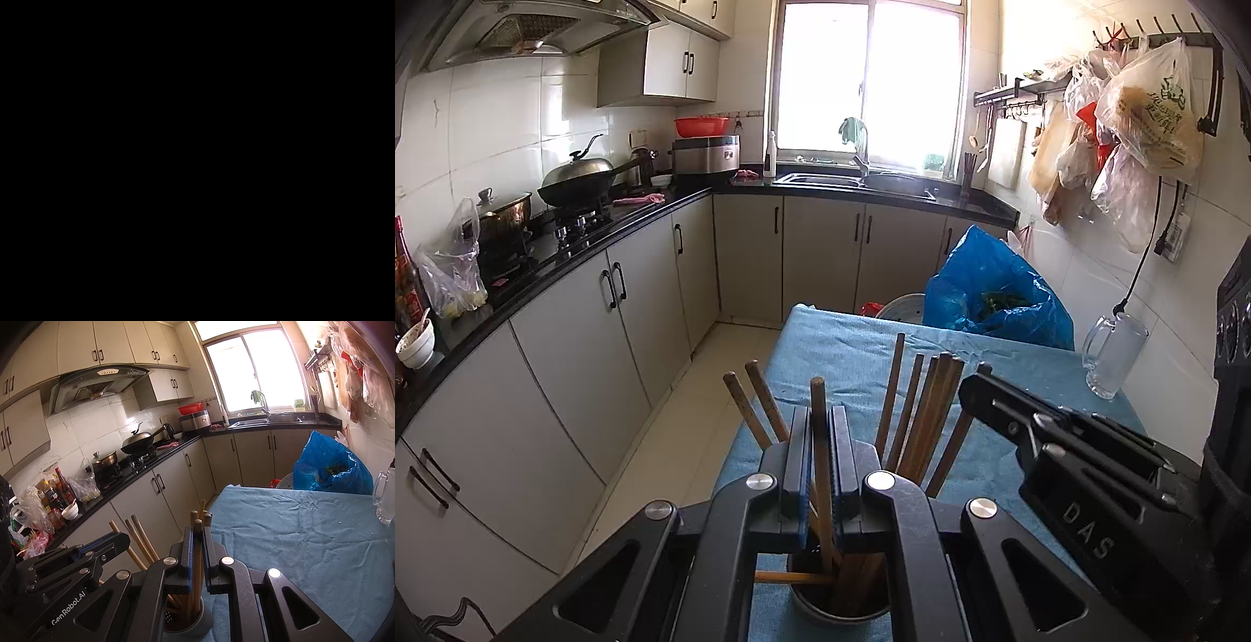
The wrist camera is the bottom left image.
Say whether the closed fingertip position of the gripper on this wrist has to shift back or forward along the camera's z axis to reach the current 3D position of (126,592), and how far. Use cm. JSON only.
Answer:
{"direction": "back", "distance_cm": 7.5}

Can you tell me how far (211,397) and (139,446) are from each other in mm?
1235

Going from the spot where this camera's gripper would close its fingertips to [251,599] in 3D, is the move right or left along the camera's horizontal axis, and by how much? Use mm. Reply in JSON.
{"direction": "right", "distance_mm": 23}

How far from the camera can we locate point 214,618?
0.665 feet

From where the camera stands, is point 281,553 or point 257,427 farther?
point 257,427

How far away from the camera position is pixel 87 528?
657mm

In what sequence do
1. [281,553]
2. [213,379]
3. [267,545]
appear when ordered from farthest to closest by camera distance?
[213,379]
[267,545]
[281,553]

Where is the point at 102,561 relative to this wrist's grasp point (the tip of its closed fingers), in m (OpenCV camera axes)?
(-0.077, 0.020, -0.032)

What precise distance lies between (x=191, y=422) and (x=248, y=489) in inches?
47.07

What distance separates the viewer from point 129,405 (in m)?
1.35

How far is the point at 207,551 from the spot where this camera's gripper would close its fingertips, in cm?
4.2

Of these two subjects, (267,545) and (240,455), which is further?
(240,455)

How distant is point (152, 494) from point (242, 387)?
168.9 centimetres

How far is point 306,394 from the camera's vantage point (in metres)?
1.10

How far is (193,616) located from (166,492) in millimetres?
1059

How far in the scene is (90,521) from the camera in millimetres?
679

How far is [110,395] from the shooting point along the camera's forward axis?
113.5cm

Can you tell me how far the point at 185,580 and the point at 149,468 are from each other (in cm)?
102.7

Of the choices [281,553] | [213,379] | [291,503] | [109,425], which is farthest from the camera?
[213,379]

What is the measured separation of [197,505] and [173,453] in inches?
23.86

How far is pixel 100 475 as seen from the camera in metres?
0.91

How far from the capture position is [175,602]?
18.5 cm

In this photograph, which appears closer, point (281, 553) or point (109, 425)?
point (281, 553)

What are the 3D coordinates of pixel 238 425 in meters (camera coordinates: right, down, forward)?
(0.455, -0.689, 1.421)

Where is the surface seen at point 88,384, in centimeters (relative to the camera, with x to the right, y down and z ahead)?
(-73.2, -74.2, 65.3)

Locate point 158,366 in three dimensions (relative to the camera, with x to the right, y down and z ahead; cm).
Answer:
(-39.3, -134.7, 119.5)

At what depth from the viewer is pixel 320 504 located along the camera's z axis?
1.120ft
